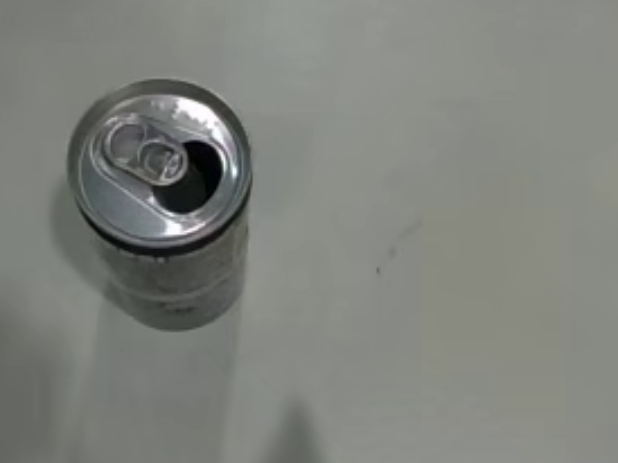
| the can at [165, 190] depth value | 24.3 centimetres |
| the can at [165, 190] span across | 4.6 centimetres |
